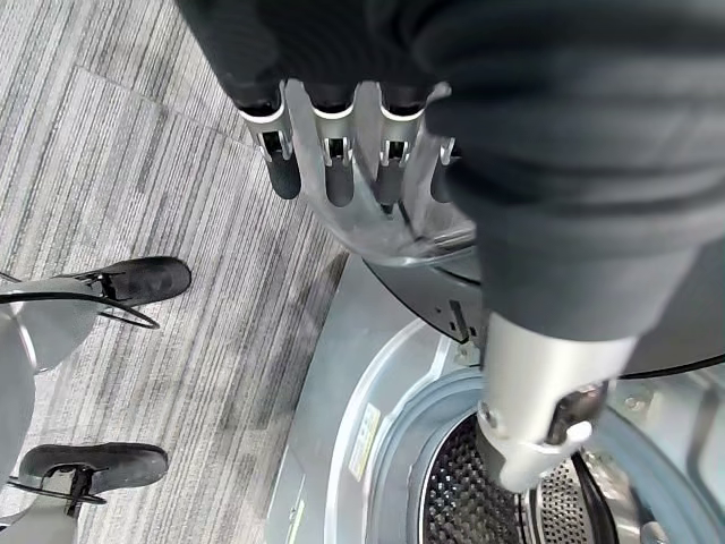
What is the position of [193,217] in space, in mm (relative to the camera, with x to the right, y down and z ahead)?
(-269, -108, 525)

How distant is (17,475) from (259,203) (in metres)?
0.502

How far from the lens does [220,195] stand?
21.15 inches

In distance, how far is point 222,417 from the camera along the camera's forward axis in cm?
57.8

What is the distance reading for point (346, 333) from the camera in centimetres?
54.0

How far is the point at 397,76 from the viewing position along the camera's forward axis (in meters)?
0.066

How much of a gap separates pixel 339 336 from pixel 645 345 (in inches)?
16.70

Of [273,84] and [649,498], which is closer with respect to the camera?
[273,84]

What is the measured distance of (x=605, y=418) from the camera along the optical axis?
237 millimetres

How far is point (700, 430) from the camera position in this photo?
19.7 centimetres

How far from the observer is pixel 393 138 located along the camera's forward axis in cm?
13.6

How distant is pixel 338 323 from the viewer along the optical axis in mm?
572

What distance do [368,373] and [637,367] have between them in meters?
0.305

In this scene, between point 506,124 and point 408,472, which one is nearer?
point 506,124

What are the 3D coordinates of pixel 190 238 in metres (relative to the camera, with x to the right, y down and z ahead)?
(-0.274, -0.077, 0.527)

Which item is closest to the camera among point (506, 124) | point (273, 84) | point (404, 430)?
point (506, 124)

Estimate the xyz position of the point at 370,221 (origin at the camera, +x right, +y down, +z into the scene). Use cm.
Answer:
(-0.1, -4.8, 24.7)

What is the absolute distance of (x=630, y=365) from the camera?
20.1 centimetres

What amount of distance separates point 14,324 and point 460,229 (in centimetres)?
34.1

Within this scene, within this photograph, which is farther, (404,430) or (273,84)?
(404,430)

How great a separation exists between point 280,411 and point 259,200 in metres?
0.367

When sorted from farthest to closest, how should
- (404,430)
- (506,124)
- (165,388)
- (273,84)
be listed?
(165,388) > (404,430) > (273,84) > (506,124)

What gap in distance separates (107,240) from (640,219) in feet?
1.972
